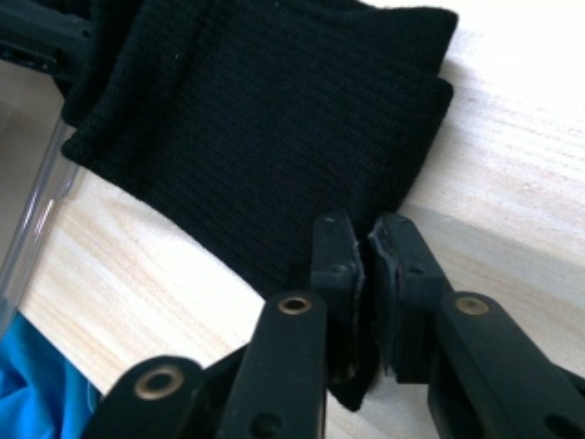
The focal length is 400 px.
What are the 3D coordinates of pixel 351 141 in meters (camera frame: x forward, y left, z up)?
(0.096, -0.015, 0.019)

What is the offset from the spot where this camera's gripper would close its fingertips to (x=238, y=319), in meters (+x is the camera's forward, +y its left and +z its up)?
(0.025, 0.036, -0.027)

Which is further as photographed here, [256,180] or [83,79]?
[83,79]

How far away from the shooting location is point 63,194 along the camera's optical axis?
185mm

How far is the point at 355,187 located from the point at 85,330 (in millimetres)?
134

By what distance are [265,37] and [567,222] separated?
0.308 ft

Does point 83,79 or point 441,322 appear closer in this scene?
point 441,322

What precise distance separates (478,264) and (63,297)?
16.6 cm

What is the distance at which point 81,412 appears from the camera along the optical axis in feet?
0.797

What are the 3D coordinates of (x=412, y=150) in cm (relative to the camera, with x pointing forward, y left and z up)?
(9.2, -2.8, 1.6)

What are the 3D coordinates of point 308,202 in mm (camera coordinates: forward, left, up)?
(102, -4, 4)

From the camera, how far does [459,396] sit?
6.1 centimetres

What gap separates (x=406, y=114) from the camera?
0.294 feet

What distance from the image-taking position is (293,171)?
10.5 cm

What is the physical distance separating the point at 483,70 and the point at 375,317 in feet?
0.253

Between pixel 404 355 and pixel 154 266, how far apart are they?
112mm

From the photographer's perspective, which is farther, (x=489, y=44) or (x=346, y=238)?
(x=489, y=44)

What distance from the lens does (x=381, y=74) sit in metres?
0.092

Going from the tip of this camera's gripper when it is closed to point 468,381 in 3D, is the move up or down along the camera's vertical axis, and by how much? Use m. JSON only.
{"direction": "down", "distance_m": 0.017}

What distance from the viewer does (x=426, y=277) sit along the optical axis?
0.222 feet

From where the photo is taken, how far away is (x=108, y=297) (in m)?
0.165

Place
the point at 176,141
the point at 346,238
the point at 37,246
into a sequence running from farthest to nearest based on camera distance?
the point at 37,246, the point at 176,141, the point at 346,238

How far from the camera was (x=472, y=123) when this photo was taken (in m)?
0.108

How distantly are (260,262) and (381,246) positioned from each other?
38 millimetres

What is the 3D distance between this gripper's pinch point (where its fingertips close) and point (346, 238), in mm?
30

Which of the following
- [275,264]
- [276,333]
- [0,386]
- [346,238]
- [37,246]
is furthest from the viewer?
[0,386]

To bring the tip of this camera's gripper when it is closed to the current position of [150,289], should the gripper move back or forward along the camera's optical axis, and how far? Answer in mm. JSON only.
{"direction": "forward", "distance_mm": 44}
